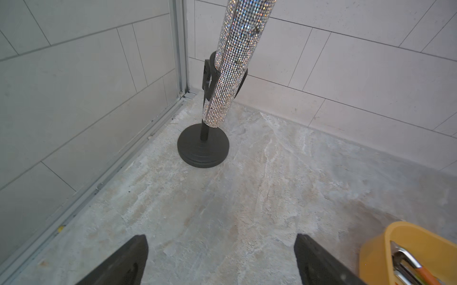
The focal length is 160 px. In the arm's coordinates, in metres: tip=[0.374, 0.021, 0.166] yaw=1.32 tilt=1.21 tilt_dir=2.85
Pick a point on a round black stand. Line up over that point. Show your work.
Round black stand: pixel (203, 150)
Where the gripper would land: (208, 276)
Gap right in the picture ≈ -0.021 m
Gap up in the picture ≈ 0.188 m
Picture right, in the arm's axes = (cos(yaw), sin(yaw)) = (cos(1.32), sin(1.32)) = (0.248, 0.969)
Picture up, in the arm's axes = (-sin(yaw), cos(yaw)) = (-0.969, 0.248)
Move = gap right · picture right + gap up · picture up = -0.021 · (0.248, 0.969) + 0.188 · (-0.969, 0.248) = (-0.187, 0.026) m
Goal = tip + move = (0.374, 0.021) + (-0.187, 0.026) = (0.187, 0.047) m
Distance to move = √((-0.187)² + 0.026²) = 0.189 m
Lined up before the move (within 0.02 m)? 0.189 ≥ 0.02, so no
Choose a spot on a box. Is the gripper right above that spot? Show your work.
Box: pixel (376, 249)
Where the gripper would land: (208, 276)
Gap right in the picture ≈ 0.219 m
Gap up in the picture ≈ 0.024 m
Picture right, in the arm's axes = (cos(yaw), sin(yaw)) = (cos(1.32), sin(1.32)) = (0.248, 0.969)
Picture up, in the arm's axes = (-sin(yaw), cos(yaw)) = (-0.969, 0.248)
Move = gap right · picture right + gap up · picture up = 0.219 · (0.248, 0.969) + 0.024 · (-0.969, 0.248) = (0.031, 0.218) m
Goal = tip + move = (0.374, 0.021) + (0.031, 0.218) = (0.405, 0.239) m
Distance to move = √(0.031² + 0.218²) = 0.220 m
Lined up (within 0.02 m)? 0.220 ≥ 0.02, so no
